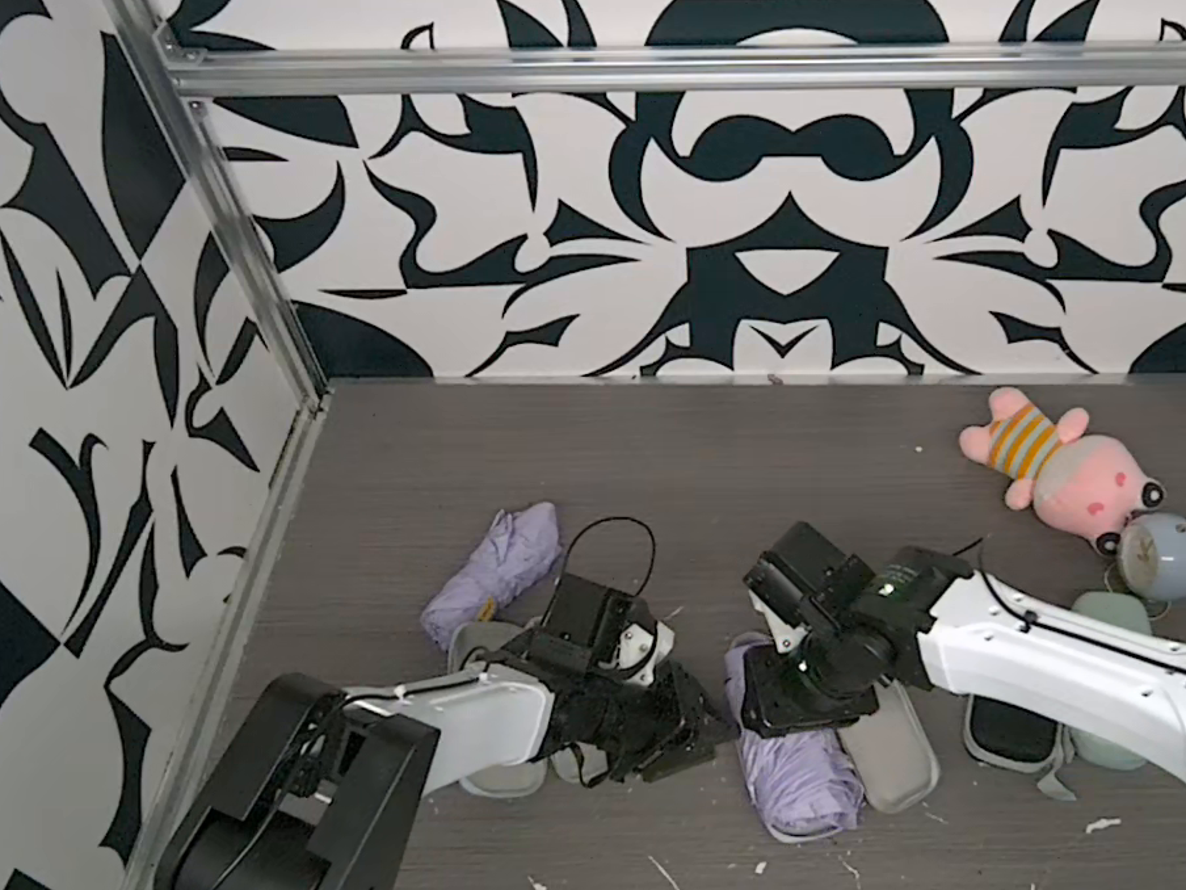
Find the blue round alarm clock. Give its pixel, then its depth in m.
(1163, 558), 0.974 m
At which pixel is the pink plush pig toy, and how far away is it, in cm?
(1084, 485), 104.9 cm
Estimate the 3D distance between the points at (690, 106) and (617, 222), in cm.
16.6
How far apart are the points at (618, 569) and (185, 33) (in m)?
0.653
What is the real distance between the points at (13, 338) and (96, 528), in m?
0.177
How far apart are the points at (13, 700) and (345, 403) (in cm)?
53.4
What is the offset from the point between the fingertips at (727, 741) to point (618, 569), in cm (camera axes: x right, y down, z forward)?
-9.3, -16.0, -4.9
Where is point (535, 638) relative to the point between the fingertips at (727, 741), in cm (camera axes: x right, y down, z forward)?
-14.6, -11.4, -13.6
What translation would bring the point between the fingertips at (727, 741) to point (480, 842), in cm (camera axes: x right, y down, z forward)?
-21.9, 8.5, -1.8
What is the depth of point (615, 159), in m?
1.042
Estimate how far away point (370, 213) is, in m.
1.085
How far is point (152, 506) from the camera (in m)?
0.957
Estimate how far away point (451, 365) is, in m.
1.251
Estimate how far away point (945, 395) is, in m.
1.256
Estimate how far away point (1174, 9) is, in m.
0.930
